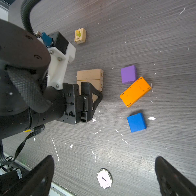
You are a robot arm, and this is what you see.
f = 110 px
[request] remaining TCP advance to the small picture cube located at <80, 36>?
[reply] 28.2 centimetres
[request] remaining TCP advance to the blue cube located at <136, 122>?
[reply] 10.8 centimetres
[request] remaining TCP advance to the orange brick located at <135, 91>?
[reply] 13.9 centimetres
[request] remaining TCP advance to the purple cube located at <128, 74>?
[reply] 16.1 centimetres
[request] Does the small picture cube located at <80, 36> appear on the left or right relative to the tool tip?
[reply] left
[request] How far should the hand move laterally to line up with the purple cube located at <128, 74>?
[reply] right by 5.3 centimetres
